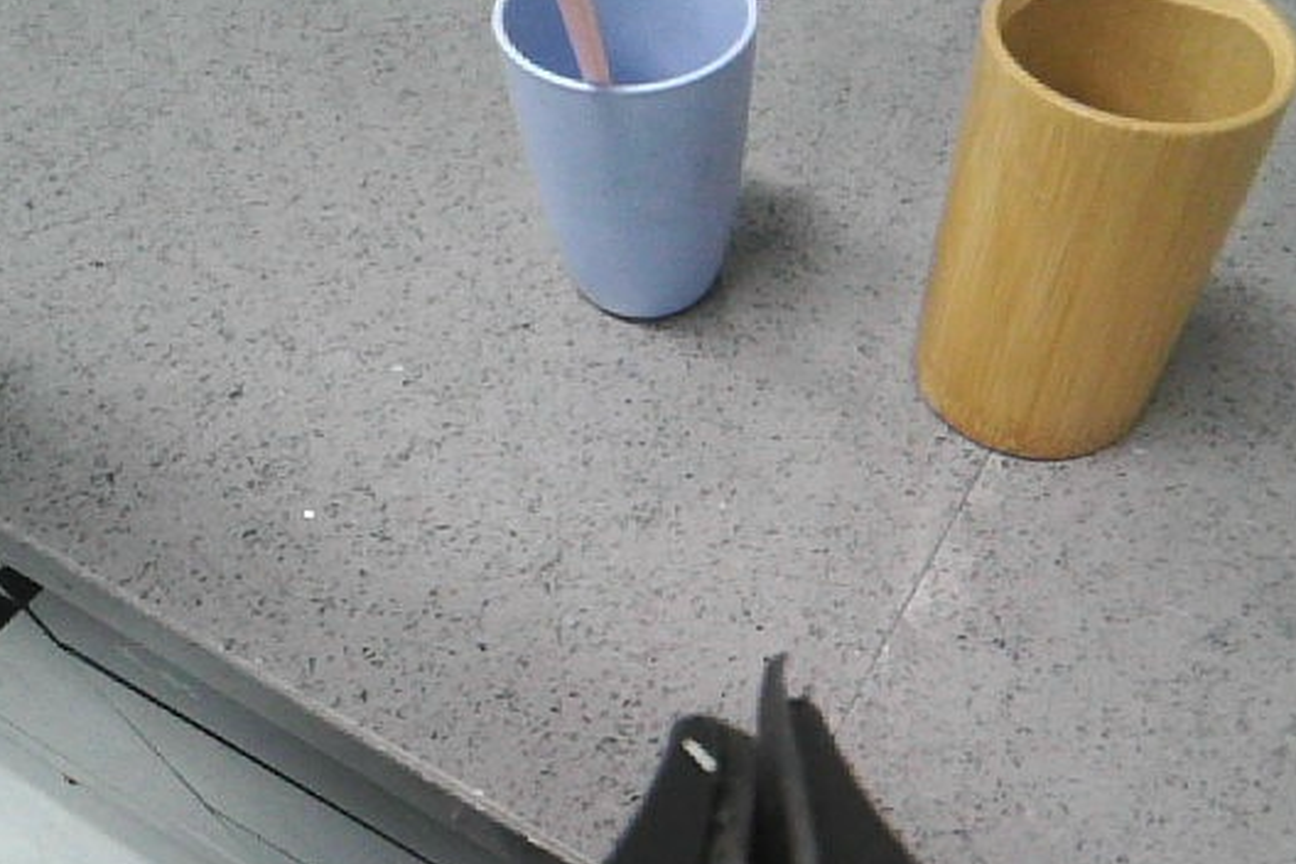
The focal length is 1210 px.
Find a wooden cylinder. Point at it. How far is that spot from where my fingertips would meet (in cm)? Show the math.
Where the fingertips would meet: pixel (759, 803), depth ~ 11.7 cm
Wooden cylinder: pixel (1137, 77), depth ~ 35.9 cm
Ahead = object depth - fingertip depth = 35.9 - 11.7 = 24.2 cm
Right of the fingertips ~ 11.8 cm
Down from the fingertips ~ -14.8 cm
Straight-line distance = sqrt(ahead**2 + right**2 + down**2) = sqrt(24.2**2 + 11.8**2 + (-14.8)**2) = 30.7 cm
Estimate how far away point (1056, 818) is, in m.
0.325
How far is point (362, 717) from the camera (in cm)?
33.9
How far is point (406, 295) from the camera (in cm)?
43.9
